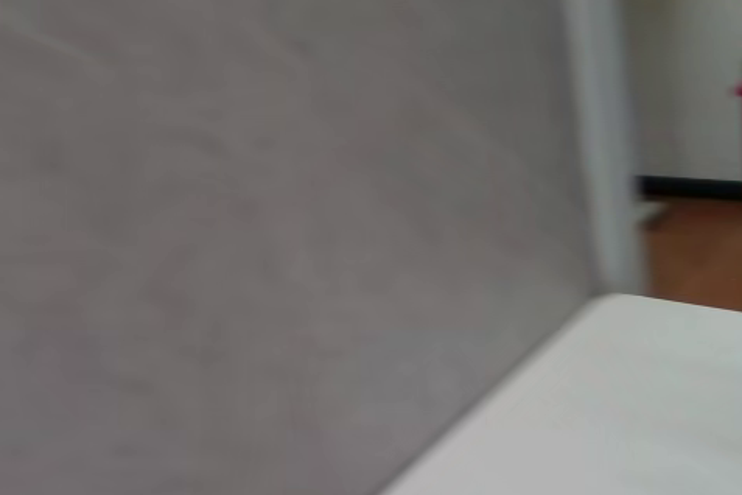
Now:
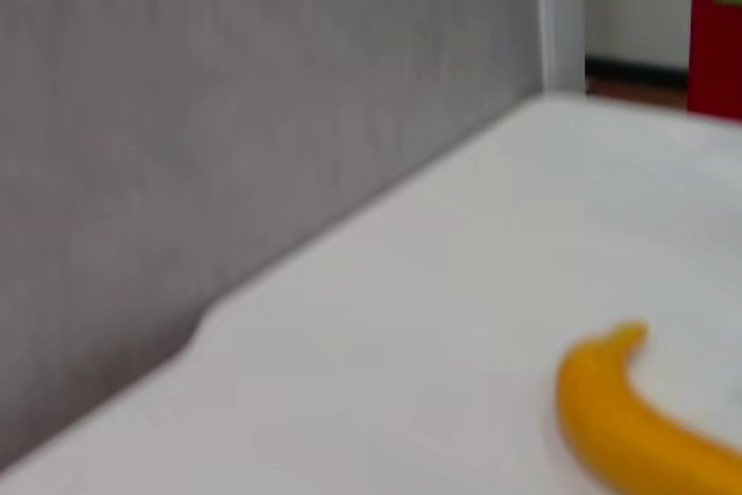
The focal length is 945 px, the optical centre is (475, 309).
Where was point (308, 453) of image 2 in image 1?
out of view
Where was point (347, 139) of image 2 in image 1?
[438, 372]
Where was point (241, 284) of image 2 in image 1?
out of view
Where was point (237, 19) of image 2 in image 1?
[344, 306]
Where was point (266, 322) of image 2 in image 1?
out of view
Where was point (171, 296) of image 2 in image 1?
out of view
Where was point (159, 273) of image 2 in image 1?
out of view
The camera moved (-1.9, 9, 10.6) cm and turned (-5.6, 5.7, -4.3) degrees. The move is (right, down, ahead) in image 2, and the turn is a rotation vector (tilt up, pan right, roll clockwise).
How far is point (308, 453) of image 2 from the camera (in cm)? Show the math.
Same point in image 1: out of view, so can't triangulate
Estimated depth ≈ 47.4 cm
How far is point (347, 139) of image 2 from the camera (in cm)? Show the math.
Same point in image 1: (438, 372)
Lens distortion: small
With the camera's turn undone = (438, 372) rotated by (5.6, -5.7, 4.3) degrees = (342, 273)
Shift in y = 273 - 139 = 134 px
Pixels from centre = 273 - 309 = -36 px
Depth = (focal length * move down - pixels from centre * move ahead) / shift = (945 * 9 - (-36) * 10.6) / 134 = (8505 - (-381.6)) / 134 = 8886.6 / 134 = 66.3 cm
